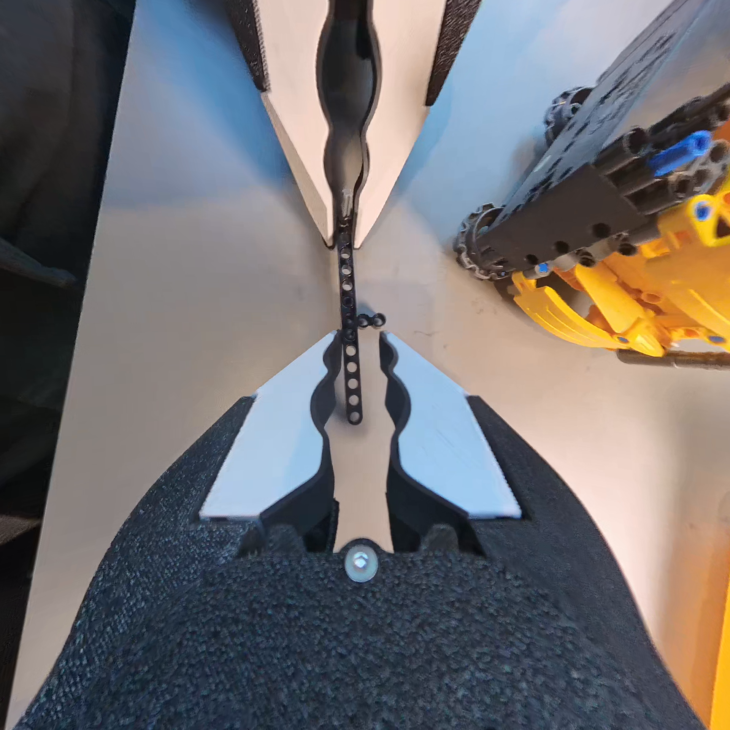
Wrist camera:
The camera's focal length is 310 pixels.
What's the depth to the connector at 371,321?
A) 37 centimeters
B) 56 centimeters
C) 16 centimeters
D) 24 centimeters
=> C) 16 centimeters
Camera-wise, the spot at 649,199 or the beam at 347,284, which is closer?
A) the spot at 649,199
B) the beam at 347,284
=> A) the spot at 649,199
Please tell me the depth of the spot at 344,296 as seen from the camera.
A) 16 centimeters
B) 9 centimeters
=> A) 16 centimeters
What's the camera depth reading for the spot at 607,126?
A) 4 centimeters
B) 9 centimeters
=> B) 9 centimeters
